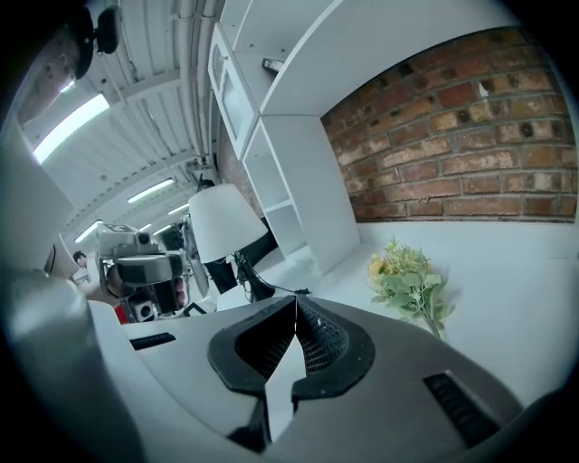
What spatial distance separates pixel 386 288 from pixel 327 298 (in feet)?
0.510

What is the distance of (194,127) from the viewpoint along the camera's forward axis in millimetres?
1349

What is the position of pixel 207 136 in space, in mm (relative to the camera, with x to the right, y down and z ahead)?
(-1377, -1488, 1708)

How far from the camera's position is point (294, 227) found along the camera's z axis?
2.147ft

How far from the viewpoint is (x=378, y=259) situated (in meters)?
0.264

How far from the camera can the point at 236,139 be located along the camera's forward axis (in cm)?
48.7

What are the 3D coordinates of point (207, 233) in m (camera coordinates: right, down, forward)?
(-0.208, 0.010, 0.296)

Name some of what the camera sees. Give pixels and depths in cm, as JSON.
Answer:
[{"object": "flowers", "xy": [409, 279], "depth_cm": 17.2}]

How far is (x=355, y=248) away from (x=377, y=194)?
21.5cm

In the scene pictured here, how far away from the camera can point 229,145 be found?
1.626 meters

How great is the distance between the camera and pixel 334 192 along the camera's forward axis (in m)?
0.429

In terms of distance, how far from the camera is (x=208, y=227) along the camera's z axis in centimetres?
29.6

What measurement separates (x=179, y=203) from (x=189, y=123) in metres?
2.661

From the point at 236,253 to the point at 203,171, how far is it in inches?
139.72

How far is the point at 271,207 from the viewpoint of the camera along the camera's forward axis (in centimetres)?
50.1

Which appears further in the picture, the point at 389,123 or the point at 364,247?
the point at 364,247

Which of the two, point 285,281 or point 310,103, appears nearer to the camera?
point 310,103

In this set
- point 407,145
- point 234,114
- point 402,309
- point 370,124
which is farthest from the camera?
point 234,114
